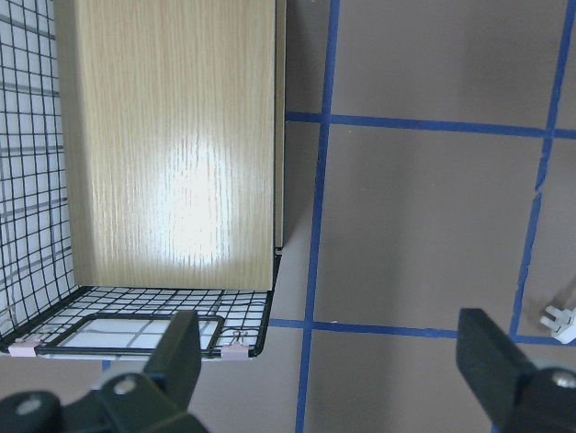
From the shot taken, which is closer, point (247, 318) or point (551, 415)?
point (551, 415)

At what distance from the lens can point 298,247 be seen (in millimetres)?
477

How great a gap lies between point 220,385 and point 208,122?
0.304 meters

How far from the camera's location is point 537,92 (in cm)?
45.3

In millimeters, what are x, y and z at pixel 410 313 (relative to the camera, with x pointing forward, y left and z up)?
(485, -140, -111)

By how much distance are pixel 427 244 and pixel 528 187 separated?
12.6 cm

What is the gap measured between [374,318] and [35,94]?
0.418m

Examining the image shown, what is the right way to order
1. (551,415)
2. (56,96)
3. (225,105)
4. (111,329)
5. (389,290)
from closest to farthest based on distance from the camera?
(551,415), (111,329), (225,105), (56,96), (389,290)

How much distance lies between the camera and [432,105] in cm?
45.8

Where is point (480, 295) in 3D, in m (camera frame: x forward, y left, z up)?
(0.480, -0.217, -0.089)

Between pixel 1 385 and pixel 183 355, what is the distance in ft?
1.723

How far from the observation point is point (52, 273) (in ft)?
1.409

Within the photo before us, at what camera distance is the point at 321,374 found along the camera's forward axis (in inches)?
19.55

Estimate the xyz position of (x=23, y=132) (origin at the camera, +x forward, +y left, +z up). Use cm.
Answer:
(39.1, 24.2, 7.6)

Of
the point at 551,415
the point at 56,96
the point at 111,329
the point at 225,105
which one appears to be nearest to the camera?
the point at 551,415

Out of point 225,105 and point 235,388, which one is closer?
point 225,105

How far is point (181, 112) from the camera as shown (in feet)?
1.300

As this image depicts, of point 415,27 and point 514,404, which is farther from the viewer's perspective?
point 415,27

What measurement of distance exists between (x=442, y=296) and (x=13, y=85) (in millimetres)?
477

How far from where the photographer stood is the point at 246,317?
38.2 centimetres

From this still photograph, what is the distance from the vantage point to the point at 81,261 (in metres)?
0.423

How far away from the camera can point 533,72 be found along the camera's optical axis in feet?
1.480

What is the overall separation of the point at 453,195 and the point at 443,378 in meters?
0.212
